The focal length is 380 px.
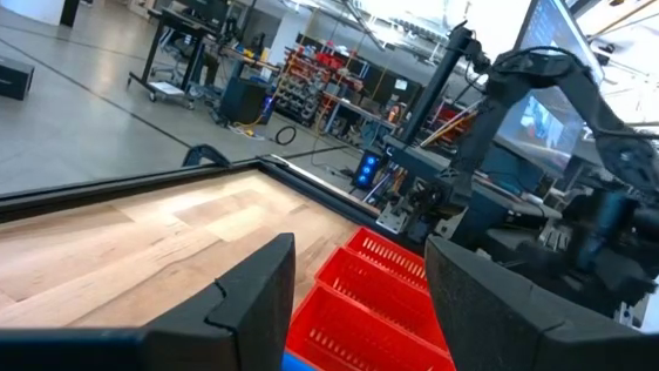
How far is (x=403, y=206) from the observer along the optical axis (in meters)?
0.72

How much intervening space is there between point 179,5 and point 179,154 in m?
1.65

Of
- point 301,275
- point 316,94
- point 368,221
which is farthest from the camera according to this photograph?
point 316,94

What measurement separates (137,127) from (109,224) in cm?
292.2

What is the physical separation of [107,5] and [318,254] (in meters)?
5.78

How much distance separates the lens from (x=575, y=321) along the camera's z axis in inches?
2.38

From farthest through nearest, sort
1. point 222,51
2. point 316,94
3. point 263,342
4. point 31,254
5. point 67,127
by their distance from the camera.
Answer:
point 316,94
point 222,51
point 67,127
point 31,254
point 263,342

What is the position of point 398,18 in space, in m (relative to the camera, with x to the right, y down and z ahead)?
(0.792, -1.930, 4.370)

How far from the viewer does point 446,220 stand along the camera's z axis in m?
0.73

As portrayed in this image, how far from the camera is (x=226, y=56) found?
398.1cm

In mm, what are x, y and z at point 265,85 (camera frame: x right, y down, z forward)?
(-660, -1034, 3911)

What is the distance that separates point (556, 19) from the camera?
0.65 meters

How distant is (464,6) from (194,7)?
9.214 feet

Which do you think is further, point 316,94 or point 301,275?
point 316,94

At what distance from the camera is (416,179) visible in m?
0.71

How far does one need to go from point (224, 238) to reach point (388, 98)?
4.28 metres

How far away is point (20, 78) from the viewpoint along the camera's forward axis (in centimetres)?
265.2

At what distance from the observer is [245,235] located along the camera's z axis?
48.0cm

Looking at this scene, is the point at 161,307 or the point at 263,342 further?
the point at 161,307

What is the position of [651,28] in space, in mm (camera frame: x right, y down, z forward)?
(2962, -1440, 3475)

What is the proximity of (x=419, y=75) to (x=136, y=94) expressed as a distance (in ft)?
10.23

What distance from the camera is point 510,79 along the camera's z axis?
62.2 cm
